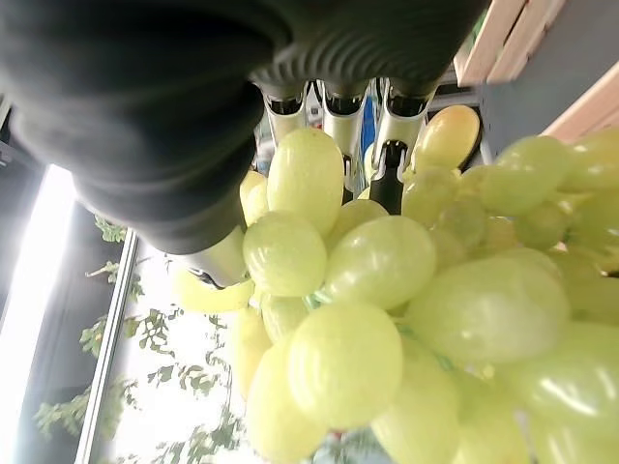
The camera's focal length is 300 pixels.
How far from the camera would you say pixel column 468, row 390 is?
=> 7.7 centimeters
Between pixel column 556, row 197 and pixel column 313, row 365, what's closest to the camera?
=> pixel column 313, row 365
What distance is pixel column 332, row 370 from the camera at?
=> 6.3 centimeters
